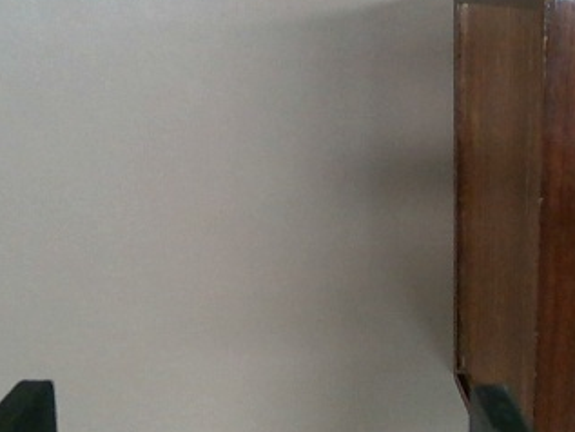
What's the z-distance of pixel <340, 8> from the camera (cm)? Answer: 55 cm.
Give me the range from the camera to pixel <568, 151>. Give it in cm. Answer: 37 cm.
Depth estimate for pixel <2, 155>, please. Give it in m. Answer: 0.60 m.
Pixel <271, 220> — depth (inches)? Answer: 24 in.
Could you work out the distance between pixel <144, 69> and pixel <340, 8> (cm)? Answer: 17 cm.
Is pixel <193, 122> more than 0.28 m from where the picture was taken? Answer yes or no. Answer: Yes.
